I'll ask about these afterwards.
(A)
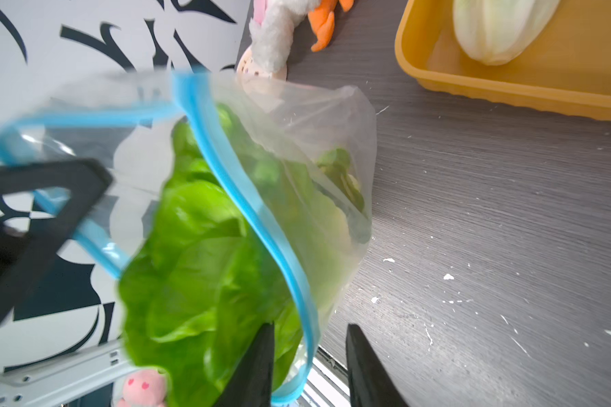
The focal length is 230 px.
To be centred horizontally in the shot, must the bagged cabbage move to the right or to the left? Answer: left
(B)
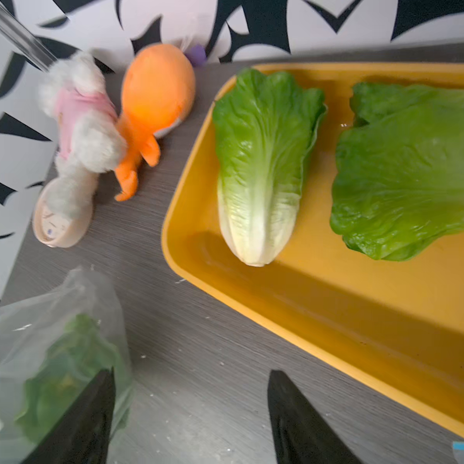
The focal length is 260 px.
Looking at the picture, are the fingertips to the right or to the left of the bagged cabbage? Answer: left
